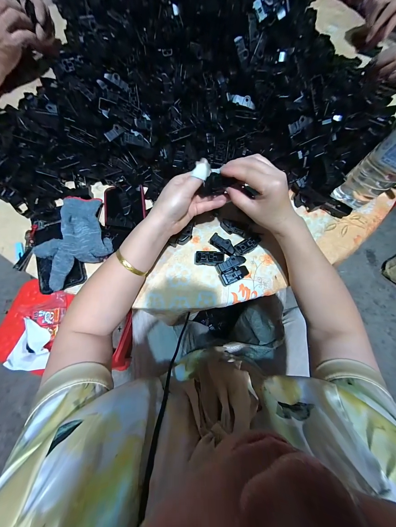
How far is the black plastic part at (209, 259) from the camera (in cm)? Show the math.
Edges: (194, 257), (224, 259)
Real span: about 5.3 cm
Span in pixels = sqrt((224 - 194)^2 + (259 - 257)^2) = 30 px
Focal length: about 190 px
Depth = focal length * real span / span in pixels = 190 * 5.3 / 30 = 33.6 cm
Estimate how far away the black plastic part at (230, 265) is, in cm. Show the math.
Edges: (218, 271), (243, 256)
Real span: about 5.1 cm
Span in pixels = sqrt((243 - 218)^2 + (271 - 256)^2) = 29 px
Depth = focal length * real span / span in pixels = 190 * 5.1 / 29 = 33.4 cm
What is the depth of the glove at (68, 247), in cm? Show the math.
Edges: (32, 252), (101, 203)
Real span: about 14.8 cm
Span in pixels = sqrt((101 - 32)^2 + (252 - 203)^2) = 85 px
Depth = focal length * real span / span in pixels = 190 * 14.8 / 85 = 33.1 cm
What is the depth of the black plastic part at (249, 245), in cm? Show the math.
Edges: (233, 254), (260, 237)
Real span: about 5.6 cm
Span in pixels = sqrt((260 - 233)^2 + (254 - 237)^2) = 32 px
Depth = focal length * real span / span in pixels = 190 * 5.6 / 32 = 33.2 cm
